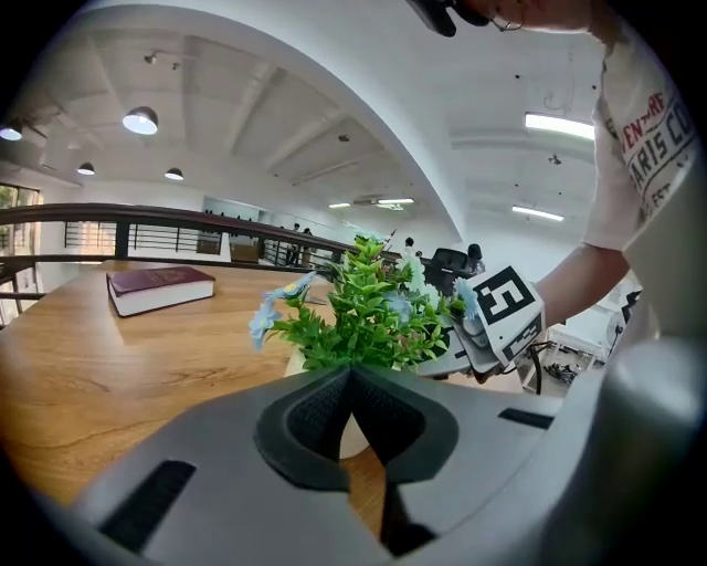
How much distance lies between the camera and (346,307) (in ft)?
0.409

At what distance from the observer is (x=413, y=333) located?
12.8 cm

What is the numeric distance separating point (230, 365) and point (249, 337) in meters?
0.073

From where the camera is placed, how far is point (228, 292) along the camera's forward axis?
39.5 cm

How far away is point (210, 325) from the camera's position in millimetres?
234

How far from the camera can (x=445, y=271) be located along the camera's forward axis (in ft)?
4.034

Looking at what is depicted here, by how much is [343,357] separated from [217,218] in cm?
87.4

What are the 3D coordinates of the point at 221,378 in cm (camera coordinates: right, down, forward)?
(-14.8, 10.9, 14.8)

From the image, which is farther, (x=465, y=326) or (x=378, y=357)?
(x=465, y=326)

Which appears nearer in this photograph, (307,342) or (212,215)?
(307,342)

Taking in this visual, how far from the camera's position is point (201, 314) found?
253mm

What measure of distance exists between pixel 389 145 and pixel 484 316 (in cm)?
189.3

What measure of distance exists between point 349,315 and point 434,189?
2.631 meters

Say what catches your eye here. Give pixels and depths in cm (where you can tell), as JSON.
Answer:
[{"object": "plant", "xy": [366, 314], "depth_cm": 12.3}, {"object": "dark red book", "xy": [160, 287]}]

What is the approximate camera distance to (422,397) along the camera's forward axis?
0.204 feet

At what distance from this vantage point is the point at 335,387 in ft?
0.279

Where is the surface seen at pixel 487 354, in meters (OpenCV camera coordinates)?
(0.140, 0.072, 0.134)

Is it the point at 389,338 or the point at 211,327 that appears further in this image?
the point at 211,327
